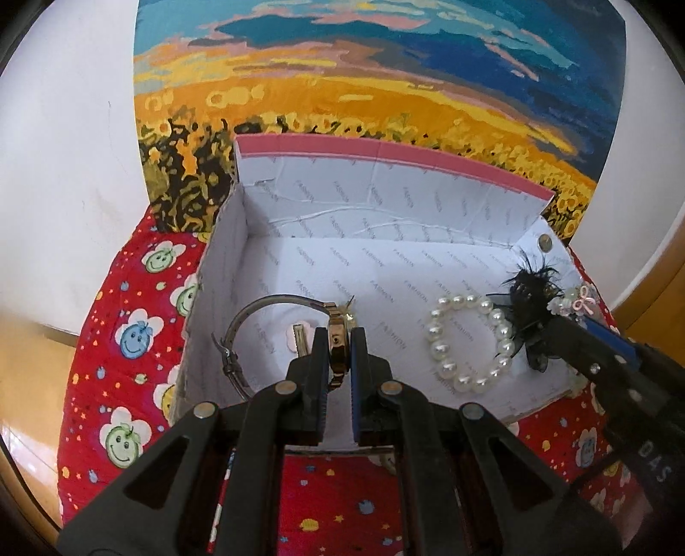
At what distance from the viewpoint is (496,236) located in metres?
0.23

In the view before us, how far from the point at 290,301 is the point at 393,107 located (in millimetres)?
152

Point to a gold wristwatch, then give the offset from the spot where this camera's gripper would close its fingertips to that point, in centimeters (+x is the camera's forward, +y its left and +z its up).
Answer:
(336, 342), offset (-2.4, 0.0, 0.6)

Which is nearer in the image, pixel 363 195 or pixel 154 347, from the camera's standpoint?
pixel 154 347

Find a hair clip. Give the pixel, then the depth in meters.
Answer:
[300, 338], 0.145 meters

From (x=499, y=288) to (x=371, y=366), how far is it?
17.1cm

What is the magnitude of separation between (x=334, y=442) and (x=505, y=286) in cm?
19.2

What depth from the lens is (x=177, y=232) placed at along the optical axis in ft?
0.68

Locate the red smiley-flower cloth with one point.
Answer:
(137, 334)

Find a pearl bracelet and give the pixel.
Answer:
(467, 338)

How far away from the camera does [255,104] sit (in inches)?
5.82

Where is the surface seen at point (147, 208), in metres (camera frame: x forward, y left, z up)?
(0.234, 0.217, 0.072)

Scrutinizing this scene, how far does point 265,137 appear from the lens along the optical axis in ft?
0.48

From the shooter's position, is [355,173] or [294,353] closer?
[294,353]

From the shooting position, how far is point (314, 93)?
0.483ft

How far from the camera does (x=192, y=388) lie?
9.1cm

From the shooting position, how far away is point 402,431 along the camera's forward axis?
0.06m

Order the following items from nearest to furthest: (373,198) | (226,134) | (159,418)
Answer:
(159,418), (226,134), (373,198)

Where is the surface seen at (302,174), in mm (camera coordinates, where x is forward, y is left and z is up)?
(172, 25, 68)

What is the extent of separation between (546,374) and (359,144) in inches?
8.82

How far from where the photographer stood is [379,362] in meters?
0.10

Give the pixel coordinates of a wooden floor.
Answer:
(26, 372)
